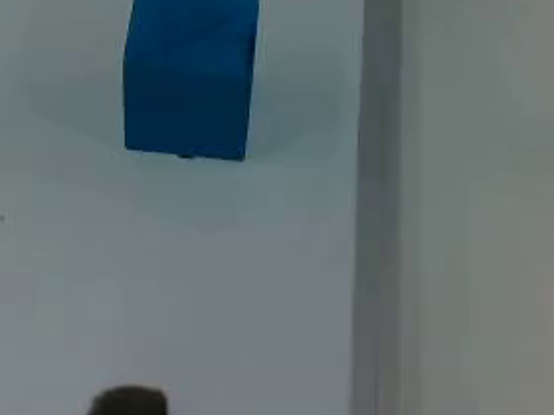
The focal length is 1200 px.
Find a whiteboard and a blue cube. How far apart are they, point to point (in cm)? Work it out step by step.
Whiteboard: at (376, 236), depth: about 45.9 cm
Blue cube: at (192, 68), depth: about 44.3 cm
Difference in the image plane: about 9.4 cm
Depth difference = 45.9 - 44.3 = 1.6 cm
Distance = sqrt(difference in the image plane^2 + depth difference^2) = sqrt(9.4^2 + 1.6^2) = 9.5 cm
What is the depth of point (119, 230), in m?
0.457
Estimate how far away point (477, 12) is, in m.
0.545
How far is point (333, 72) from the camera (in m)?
0.515
